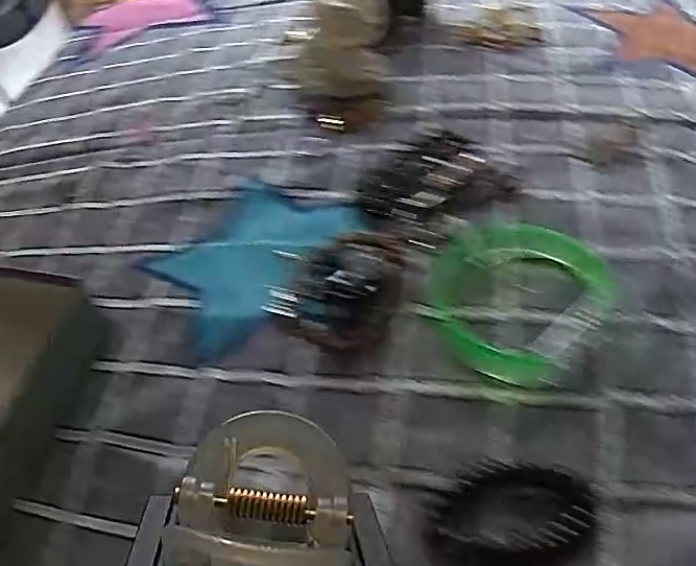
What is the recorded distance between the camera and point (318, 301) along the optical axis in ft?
0.925

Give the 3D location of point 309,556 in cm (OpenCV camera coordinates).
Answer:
(-0.5, 4.3, 9.4)

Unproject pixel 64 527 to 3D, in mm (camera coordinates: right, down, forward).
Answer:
(-118, 102, 237)

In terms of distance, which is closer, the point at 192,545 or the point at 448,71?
the point at 192,545

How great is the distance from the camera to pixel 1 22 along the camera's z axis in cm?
165.3

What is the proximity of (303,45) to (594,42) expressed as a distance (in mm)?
206

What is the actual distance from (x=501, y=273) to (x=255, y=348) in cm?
11.7

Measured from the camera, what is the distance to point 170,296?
0.316 metres

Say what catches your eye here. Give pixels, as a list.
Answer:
- green bangle (523, 301)
- black coil tie (518, 515)

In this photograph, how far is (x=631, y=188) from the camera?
312mm

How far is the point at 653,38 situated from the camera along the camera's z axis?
41.1cm

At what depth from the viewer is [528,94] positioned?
1.246 ft

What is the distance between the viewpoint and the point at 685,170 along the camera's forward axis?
1.034ft

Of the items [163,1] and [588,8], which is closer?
[588,8]

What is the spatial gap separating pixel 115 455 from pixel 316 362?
9.7cm

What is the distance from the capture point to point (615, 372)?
0.803 feet

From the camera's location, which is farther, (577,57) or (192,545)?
(577,57)

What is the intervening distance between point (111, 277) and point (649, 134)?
31.7cm
